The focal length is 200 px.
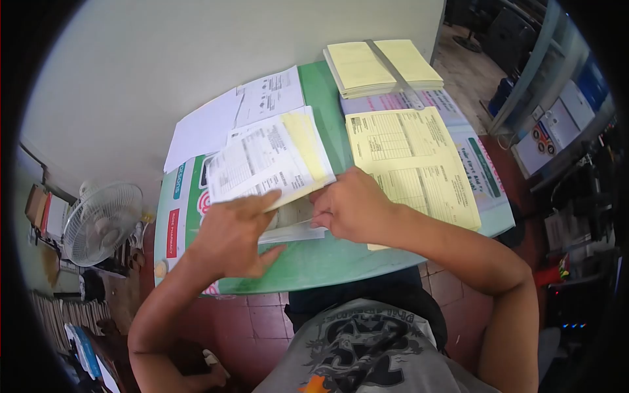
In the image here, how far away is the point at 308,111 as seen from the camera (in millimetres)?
415

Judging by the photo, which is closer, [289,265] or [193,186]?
[289,265]

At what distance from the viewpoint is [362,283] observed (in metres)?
0.44

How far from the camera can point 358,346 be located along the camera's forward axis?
24.7cm

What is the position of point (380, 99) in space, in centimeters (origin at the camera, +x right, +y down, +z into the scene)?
(14.9, -24.9, 43.6)

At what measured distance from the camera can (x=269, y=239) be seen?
1.105 feet

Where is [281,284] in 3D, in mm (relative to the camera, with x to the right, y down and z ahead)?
(-67, 145, 320)

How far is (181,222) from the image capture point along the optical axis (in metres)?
0.40

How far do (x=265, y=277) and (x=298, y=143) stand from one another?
0.854ft

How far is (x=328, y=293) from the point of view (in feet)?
1.48

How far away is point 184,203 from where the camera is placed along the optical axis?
16.55 inches

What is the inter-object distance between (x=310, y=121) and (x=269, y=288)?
1.110 feet

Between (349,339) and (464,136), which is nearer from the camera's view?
(349,339)

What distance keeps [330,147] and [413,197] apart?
193 mm

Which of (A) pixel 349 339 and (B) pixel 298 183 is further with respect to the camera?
(B) pixel 298 183

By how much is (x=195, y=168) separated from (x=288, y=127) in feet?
0.91

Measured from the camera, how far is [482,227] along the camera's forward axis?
11.02 inches

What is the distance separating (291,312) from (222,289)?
0.24 m

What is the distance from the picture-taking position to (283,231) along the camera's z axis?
0.32 m

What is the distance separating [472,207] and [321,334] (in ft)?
1.15

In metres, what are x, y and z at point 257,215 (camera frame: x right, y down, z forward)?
(-0.080, 0.020, 0.246)

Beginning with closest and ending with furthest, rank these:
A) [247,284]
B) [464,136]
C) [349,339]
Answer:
[349,339] < [247,284] < [464,136]

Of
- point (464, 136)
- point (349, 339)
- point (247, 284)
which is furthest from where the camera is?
point (464, 136)
